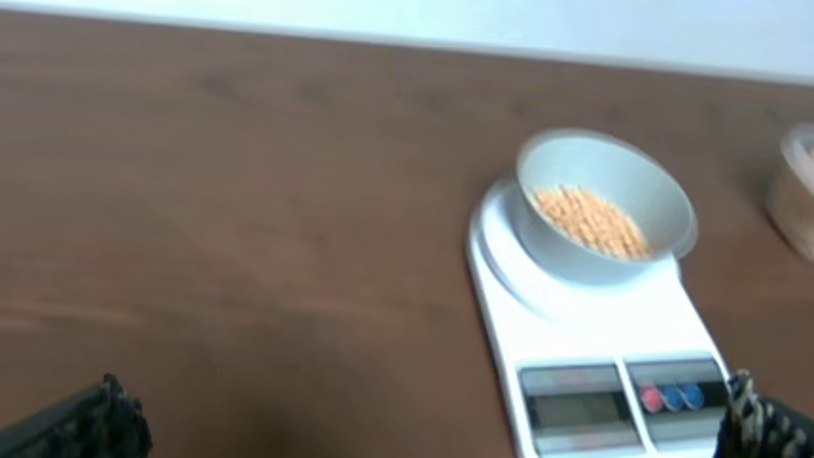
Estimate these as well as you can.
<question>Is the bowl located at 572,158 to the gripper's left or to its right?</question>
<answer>right</answer>
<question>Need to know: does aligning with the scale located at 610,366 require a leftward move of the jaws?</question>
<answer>no</answer>
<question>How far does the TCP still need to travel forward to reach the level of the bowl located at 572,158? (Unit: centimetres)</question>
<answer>34.5</answer>
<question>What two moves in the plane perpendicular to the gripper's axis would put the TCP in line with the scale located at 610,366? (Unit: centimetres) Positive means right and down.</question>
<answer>10.8, 18.3</answer>
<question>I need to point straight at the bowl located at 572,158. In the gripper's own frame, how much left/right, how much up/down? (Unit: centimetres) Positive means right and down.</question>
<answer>9.8, 9.3</answer>
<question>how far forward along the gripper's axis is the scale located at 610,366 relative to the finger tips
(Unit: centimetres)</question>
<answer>22.6</answer>
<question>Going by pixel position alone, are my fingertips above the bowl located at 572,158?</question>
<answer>no</answer>
